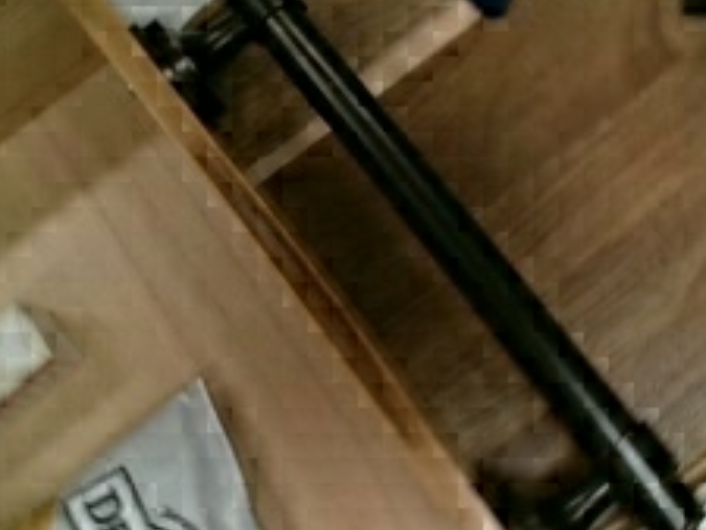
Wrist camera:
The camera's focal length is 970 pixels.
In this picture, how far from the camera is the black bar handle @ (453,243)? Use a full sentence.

The black bar handle @ (453,243) has a depth from the camera of 0.355 m.

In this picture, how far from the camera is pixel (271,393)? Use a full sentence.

Pixel (271,393) has a depth from the camera of 0.414 m.

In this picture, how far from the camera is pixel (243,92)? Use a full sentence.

Pixel (243,92) has a depth from the camera of 0.456 m.

